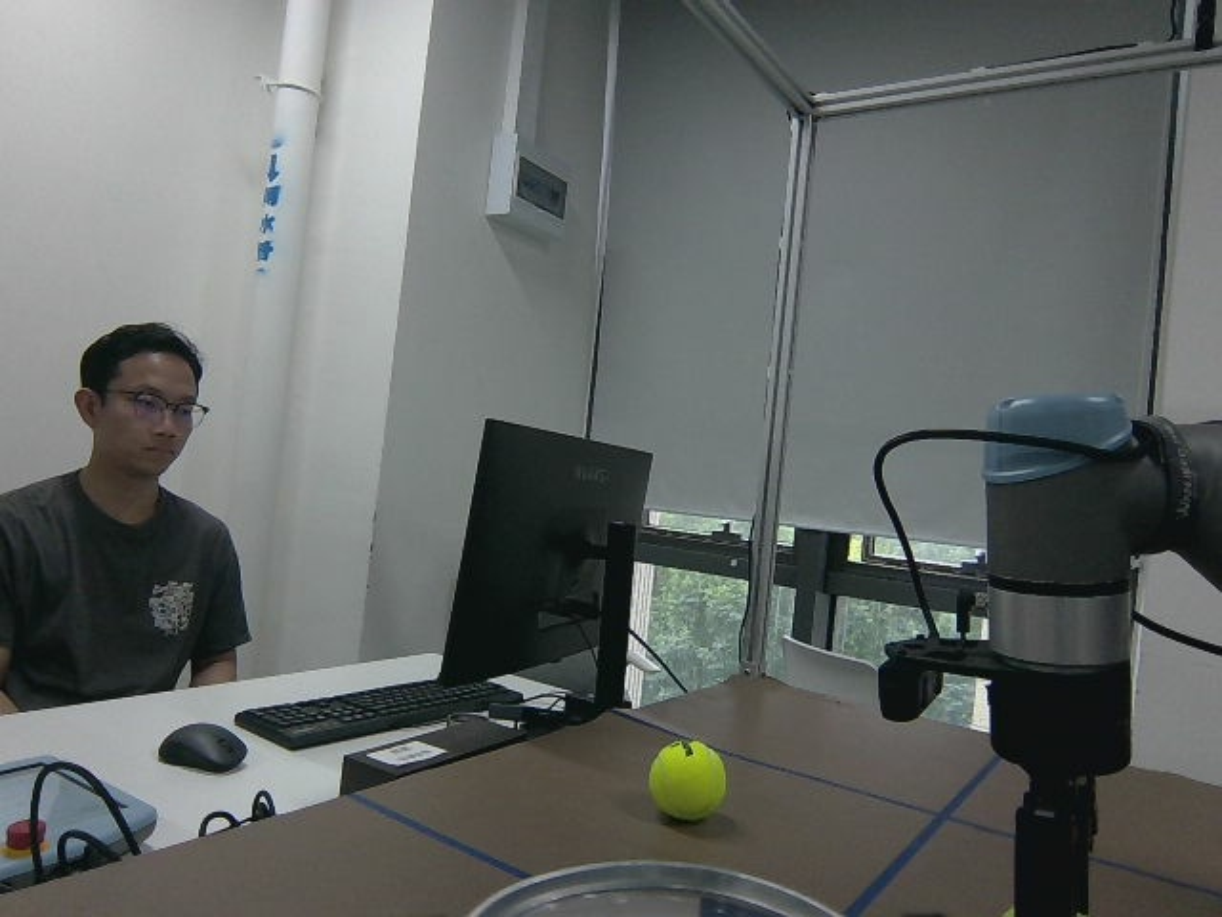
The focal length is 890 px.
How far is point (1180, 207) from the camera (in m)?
2.116
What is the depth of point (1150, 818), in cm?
90.6
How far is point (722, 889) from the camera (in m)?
0.632
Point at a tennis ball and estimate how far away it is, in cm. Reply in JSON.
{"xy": [684, 772], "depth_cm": 76.3}
